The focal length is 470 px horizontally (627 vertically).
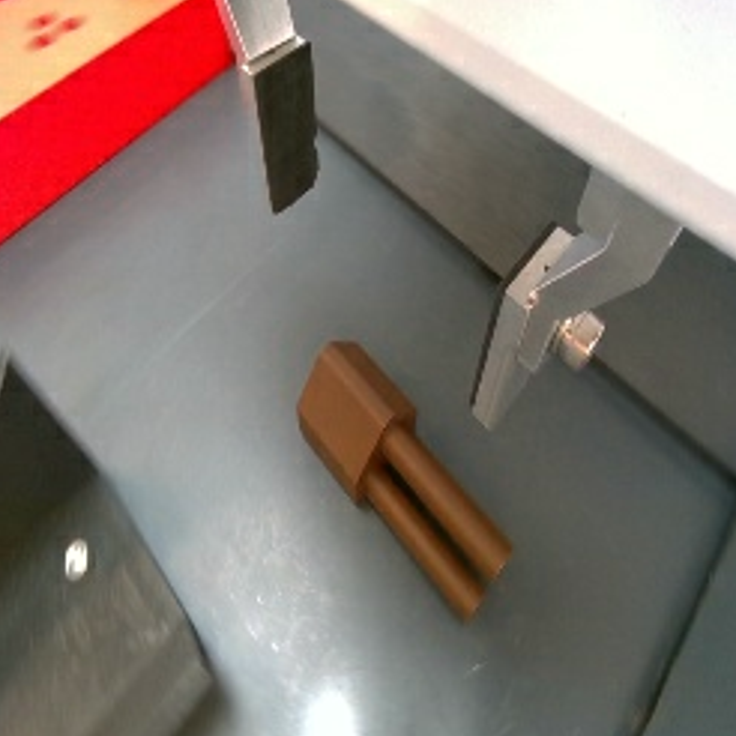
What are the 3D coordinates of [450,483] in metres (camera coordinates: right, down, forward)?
(0.033, 0.035, 0.188)

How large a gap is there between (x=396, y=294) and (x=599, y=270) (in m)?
0.178

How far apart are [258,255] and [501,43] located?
0.226 metres

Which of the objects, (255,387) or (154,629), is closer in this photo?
(154,629)

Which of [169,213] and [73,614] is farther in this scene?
[169,213]

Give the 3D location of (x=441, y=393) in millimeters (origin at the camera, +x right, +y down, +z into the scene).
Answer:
(38, 10, 243)

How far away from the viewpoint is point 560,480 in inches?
8.77

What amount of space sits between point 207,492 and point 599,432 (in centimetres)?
19.3

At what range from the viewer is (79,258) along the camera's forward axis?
0.281 m

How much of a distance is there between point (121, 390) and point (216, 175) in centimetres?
13.2

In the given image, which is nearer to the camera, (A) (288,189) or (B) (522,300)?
(B) (522,300)

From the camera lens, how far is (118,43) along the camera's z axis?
0.964ft

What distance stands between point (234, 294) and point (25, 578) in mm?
142

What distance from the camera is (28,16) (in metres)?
0.305

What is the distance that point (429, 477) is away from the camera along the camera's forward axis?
18.8 centimetres

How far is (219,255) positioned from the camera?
28.2cm

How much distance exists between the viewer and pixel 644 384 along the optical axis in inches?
9.12

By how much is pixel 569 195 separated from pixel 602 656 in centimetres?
16.5

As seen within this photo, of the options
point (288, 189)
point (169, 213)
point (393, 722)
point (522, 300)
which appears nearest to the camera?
point (522, 300)

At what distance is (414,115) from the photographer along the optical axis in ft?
0.946

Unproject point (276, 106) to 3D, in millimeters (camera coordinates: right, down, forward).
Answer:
(-26, -56, 133)

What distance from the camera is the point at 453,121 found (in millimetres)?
275

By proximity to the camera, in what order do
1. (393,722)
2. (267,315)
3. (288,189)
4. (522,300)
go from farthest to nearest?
(267,315) > (393,722) > (288,189) > (522,300)
